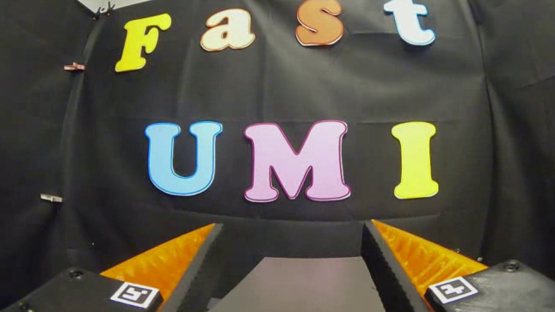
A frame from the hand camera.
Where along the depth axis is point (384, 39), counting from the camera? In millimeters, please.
Around 678mm.
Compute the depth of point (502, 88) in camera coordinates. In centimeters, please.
Depth: 59.5cm.
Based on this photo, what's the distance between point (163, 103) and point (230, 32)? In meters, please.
Estimated: 0.308m.
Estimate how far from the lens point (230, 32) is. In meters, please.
It's about 0.743m away.
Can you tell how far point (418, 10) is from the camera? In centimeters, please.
That's 66.7cm.
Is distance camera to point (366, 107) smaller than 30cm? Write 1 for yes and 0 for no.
0
